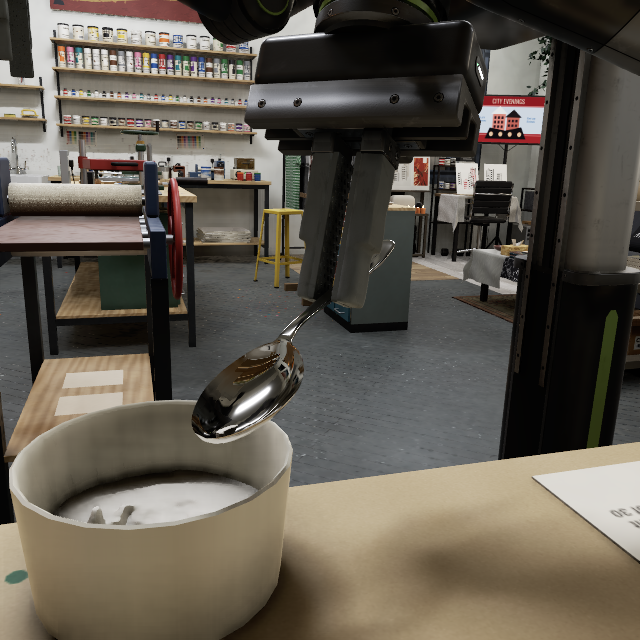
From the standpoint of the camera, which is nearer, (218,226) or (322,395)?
(322,395)

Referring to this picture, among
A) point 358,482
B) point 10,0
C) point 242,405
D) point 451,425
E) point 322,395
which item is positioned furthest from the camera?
point 322,395

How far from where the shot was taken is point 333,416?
259.8cm

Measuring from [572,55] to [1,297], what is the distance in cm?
468.9

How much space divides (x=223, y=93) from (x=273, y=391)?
22.292 feet

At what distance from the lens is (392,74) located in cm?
28.0

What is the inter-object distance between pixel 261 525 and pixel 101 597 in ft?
0.209

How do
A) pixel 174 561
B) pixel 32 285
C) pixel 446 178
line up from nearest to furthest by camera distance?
pixel 174 561 < pixel 32 285 < pixel 446 178

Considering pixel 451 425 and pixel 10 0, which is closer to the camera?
pixel 10 0

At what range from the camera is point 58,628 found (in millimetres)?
238

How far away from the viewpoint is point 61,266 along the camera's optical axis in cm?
586.1

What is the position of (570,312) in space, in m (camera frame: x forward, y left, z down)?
(0.808, -0.334, -0.010)

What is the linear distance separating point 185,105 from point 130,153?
76.9 cm

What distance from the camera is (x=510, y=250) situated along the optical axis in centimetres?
451.7

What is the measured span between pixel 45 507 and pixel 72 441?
3.3 cm

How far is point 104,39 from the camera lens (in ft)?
19.464

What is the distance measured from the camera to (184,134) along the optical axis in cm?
649.1

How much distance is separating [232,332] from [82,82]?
3.817 metres

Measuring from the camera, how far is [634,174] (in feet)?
2.550

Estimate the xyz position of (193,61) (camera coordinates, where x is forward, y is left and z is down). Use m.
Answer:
(6.211, 1.298, -2.652)

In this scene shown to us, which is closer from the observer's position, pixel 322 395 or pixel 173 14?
pixel 322 395

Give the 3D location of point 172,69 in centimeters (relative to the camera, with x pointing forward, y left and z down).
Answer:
(617.6, 150.5, -255.5)

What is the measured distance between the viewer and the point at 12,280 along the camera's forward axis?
17.113 ft
